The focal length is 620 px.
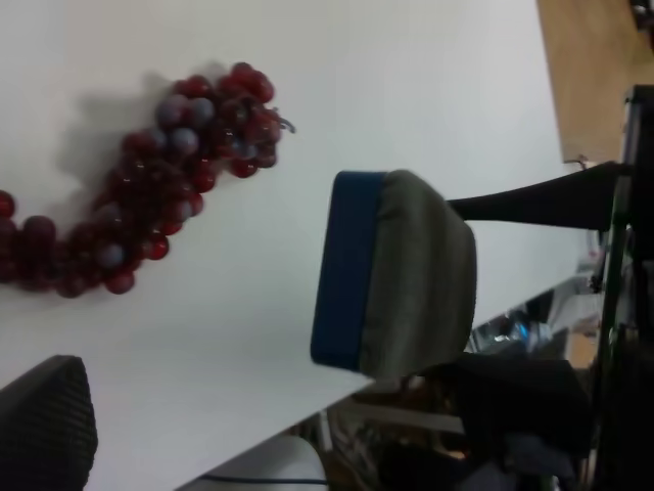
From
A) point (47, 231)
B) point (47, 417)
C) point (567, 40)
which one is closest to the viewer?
point (47, 417)

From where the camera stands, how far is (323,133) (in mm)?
567

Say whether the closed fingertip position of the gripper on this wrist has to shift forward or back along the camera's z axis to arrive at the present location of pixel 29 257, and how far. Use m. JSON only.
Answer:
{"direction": "forward", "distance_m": 0.238}

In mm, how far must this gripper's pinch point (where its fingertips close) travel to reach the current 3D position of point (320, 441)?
1856

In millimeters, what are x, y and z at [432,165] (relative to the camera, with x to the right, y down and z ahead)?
(112, -89, 680)

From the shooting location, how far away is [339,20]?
59.8 centimetres

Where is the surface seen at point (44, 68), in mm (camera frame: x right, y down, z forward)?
(-181, -113, 398)

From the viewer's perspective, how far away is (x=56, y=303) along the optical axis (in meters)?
0.388

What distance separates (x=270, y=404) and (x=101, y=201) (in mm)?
204

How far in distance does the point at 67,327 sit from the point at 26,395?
1.033 ft

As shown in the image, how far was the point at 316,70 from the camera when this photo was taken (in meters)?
0.568

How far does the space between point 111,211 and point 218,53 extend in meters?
0.172

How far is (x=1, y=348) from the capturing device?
0.364 meters

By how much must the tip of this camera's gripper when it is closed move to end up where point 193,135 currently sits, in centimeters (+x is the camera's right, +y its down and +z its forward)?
(-9.5, -10.2, 29.6)

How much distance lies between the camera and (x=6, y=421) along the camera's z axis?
0.092m

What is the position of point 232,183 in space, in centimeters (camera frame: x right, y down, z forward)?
(-7.7, -5.0, 49.0)

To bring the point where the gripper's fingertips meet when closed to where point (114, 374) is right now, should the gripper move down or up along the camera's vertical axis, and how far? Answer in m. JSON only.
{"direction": "down", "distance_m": 0.055}

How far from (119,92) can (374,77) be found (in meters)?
0.278

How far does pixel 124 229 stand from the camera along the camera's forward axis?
38.8 centimetres

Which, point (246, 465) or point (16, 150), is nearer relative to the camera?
point (16, 150)

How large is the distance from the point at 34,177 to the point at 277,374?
233 mm

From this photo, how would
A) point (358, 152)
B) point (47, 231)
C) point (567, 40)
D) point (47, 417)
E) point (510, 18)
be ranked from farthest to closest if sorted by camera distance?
point (567, 40) > point (510, 18) > point (358, 152) > point (47, 231) > point (47, 417)

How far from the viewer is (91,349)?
1.312 feet

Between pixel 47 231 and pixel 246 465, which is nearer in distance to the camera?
pixel 47 231

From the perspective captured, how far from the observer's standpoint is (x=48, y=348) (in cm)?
38.2

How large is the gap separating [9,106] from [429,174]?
0.422 meters
